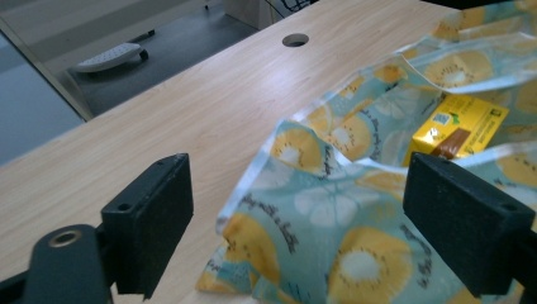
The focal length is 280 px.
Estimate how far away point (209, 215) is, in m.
0.30
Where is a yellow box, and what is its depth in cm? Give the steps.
Location: (459, 124)
Opposite edges: (429, 116), (474, 152)
Size in the image = √((474 − 429)² + (152 − 116)²) = 58 px
Real size ≈ 3.7 cm
Distance from the camera = focal length × real size ÷ size in the image = 280 × 3.7 ÷ 58 = 17.9 cm
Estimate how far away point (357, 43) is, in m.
0.47
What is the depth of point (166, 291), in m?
0.26
